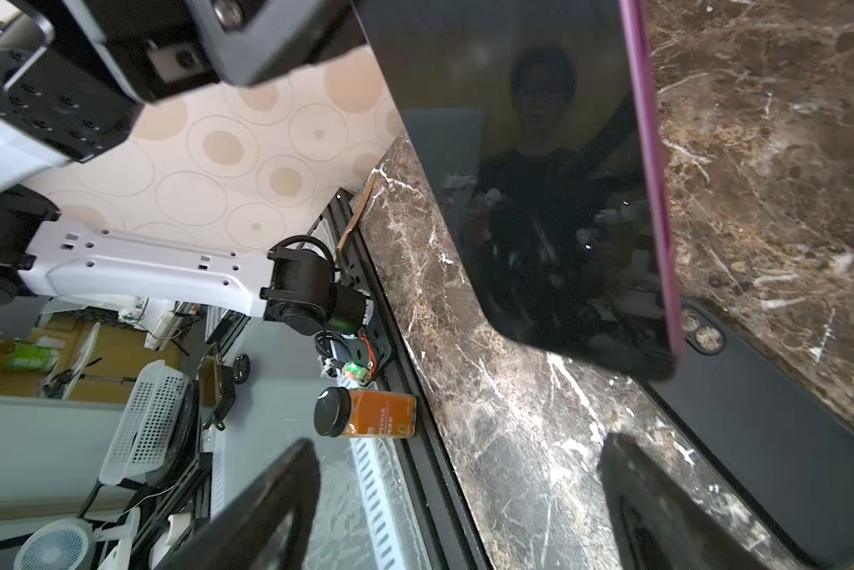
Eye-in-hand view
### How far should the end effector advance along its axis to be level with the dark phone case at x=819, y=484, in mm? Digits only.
60

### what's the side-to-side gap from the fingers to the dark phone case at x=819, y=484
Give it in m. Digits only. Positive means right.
+0.210

